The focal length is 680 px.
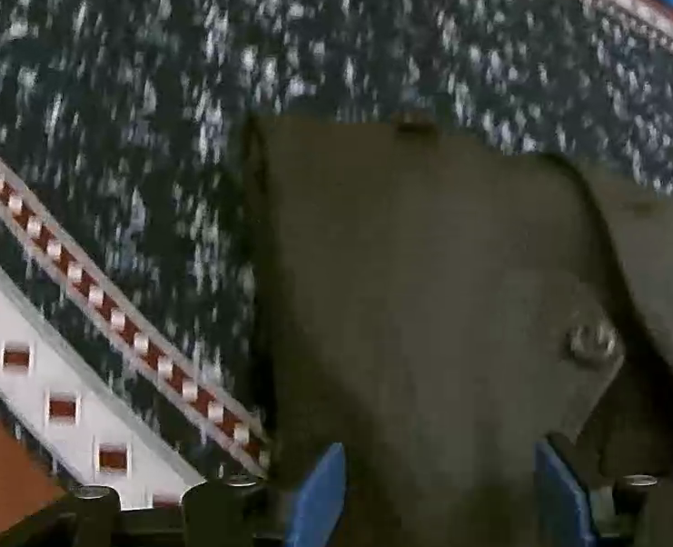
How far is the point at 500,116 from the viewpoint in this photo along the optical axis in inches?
13.34

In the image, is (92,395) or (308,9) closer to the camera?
(92,395)

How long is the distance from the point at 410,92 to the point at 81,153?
0.161 m

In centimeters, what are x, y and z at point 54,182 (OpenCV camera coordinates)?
(-10.1, -3.2, 22.4)

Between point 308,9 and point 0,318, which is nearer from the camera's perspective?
point 0,318

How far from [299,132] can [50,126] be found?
95 mm

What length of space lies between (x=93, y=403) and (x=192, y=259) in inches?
2.45

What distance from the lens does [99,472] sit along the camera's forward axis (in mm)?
189

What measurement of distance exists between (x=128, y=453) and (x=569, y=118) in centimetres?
29.6

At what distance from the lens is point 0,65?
233 millimetres

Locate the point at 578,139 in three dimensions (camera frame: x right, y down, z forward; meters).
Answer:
(0.135, -0.076, 0.359)

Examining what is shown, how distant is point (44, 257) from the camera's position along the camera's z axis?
212 mm

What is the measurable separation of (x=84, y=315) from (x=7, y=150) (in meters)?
0.069

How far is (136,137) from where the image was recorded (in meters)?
0.247

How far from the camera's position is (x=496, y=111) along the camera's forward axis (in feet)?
1.116

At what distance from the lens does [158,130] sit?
252 millimetres

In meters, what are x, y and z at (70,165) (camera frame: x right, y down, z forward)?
(-0.097, -0.038, 0.230)

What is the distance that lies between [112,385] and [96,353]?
0.45 inches

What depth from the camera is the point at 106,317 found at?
8.33 inches

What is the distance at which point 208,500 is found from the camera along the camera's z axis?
97 millimetres

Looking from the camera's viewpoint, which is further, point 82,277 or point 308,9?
point 308,9
